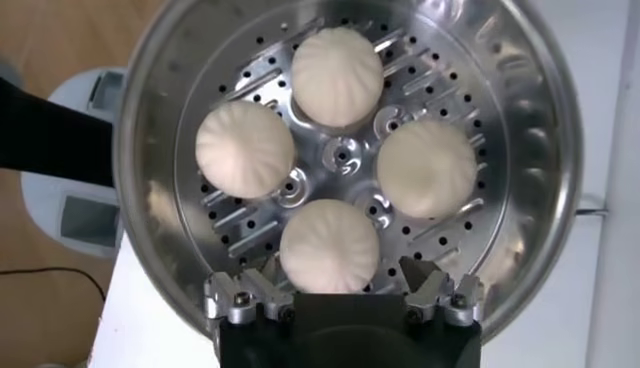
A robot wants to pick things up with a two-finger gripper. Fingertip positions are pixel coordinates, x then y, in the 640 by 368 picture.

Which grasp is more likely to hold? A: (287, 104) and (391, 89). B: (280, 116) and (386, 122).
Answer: A

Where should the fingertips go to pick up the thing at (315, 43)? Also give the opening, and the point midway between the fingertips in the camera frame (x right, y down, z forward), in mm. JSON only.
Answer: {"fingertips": [[283, 85], [392, 83]], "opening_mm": 90, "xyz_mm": [12, -83, 270]}

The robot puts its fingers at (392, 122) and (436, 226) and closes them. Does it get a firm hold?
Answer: Yes

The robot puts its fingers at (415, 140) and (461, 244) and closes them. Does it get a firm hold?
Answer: No

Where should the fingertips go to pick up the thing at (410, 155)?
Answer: [[400, 118], [445, 223]]

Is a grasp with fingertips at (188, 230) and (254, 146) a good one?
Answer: No

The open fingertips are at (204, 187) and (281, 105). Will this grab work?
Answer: Yes

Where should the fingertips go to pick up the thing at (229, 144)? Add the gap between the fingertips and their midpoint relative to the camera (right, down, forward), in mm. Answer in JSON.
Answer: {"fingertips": [[219, 199], [277, 102]], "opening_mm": 90, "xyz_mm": [-60, -27, 261]}

